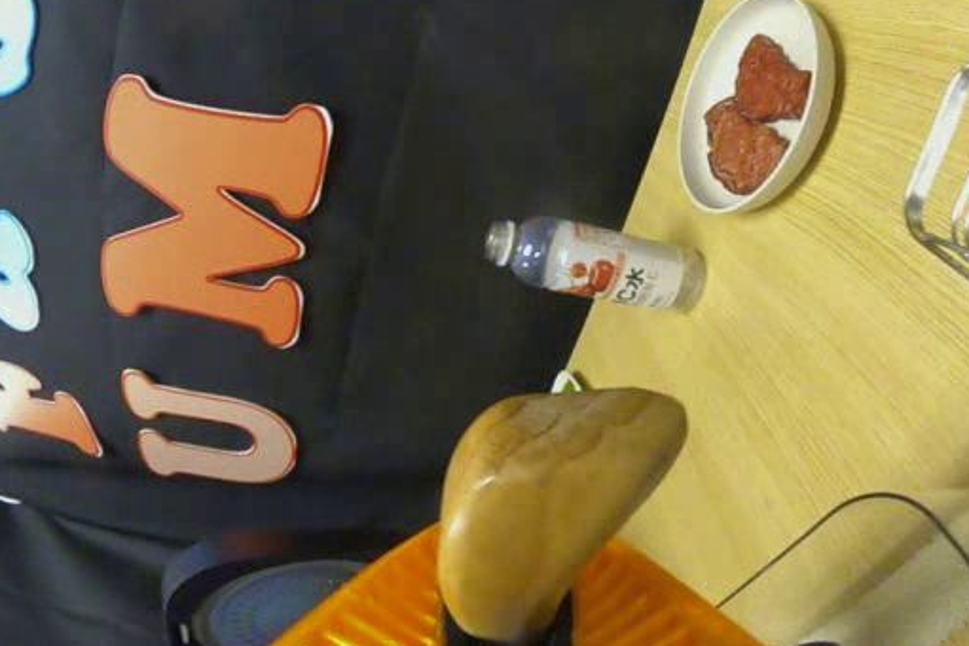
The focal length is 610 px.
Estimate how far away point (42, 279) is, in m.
0.714
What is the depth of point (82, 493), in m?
0.858
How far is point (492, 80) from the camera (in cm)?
68.0
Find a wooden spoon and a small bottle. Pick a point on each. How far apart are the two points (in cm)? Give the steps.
Wooden spoon: pixel (554, 497), depth ≈ 8.3 cm
Small bottle: pixel (600, 264), depth ≈ 48.3 cm
Gap in the image plane ≈ 7.6 cm
Depth gap = 48.3 - 8.3 = 40.0 cm
Distance = √(gap in the image plane² + depth gap²) = √(7.6² + 40.0²) = 40.7 cm
